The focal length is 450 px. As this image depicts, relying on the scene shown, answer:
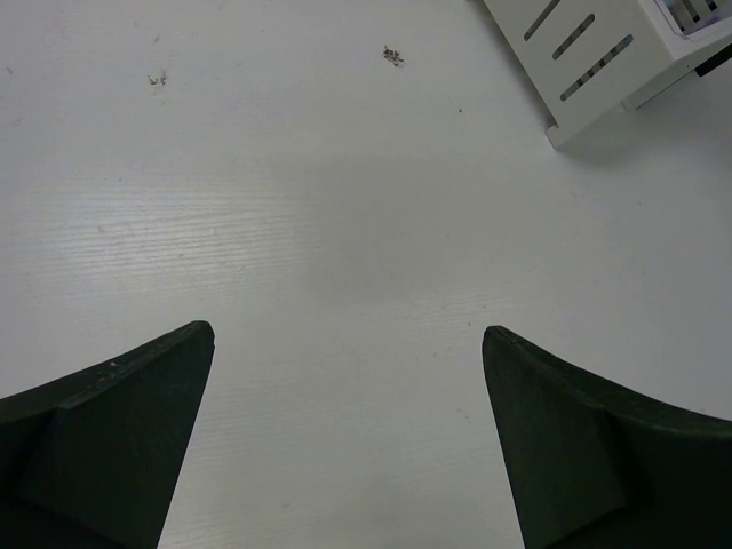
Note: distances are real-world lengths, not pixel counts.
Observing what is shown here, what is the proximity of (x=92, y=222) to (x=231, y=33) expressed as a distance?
7.56 inches

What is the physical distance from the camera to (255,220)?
0.34m

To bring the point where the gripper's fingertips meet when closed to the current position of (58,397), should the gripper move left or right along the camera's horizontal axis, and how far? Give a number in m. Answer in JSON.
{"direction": "left", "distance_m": 0.052}

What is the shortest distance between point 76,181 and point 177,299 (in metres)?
0.12

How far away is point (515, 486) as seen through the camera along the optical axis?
118 millimetres

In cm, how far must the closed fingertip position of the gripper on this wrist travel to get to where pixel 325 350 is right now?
19.2

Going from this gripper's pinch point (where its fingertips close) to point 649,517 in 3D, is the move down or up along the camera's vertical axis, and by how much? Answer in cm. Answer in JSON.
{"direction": "down", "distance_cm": 1.8}

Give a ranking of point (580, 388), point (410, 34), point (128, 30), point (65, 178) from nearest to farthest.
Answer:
1. point (580, 388)
2. point (65, 178)
3. point (128, 30)
4. point (410, 34)

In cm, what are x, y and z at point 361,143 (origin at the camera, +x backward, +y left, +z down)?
(-37.5, 0.0, -11.6)

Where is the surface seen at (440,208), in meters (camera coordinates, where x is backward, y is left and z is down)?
(-0.378, -0.067, -0.061)

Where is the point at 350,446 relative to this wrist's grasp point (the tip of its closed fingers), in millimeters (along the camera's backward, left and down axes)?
(-179, 3, 104)

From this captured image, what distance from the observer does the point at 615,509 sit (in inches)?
2.80

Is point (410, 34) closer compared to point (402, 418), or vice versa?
point (402, 418)

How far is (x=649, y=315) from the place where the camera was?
40.1cm

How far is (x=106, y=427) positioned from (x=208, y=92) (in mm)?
331

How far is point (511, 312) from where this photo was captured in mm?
374

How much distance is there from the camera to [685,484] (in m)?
0.06

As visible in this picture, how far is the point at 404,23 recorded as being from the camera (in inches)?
15.98

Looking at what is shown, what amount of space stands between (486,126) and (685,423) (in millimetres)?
377

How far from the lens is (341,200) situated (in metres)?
0.36

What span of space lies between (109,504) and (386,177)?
320 mm

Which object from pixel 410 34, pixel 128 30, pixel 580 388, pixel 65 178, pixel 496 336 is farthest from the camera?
pixel 410 34

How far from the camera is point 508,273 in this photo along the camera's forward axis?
0.38 meters

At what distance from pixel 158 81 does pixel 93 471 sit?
0.35 meters

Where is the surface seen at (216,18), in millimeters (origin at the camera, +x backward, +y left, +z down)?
(-370, 121, -220)

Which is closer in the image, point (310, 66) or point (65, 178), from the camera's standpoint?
point (65, 178)

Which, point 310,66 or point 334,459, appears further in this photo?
point 310,66
